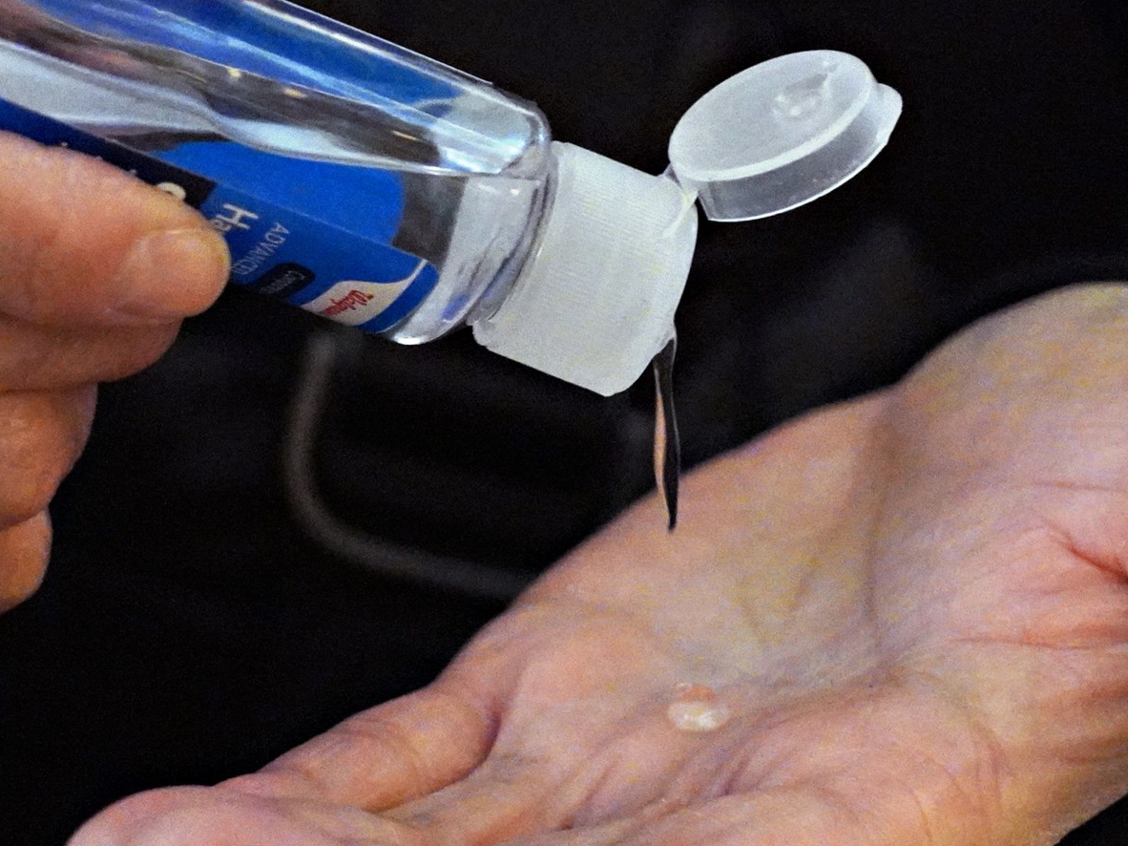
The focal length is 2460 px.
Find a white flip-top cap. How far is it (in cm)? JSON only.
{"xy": [658, 224], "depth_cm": 25.1}
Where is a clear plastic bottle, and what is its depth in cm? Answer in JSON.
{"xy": [340, 136], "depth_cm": 23.5}
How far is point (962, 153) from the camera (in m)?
0.33
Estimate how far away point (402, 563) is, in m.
0.33
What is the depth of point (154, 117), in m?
0.23
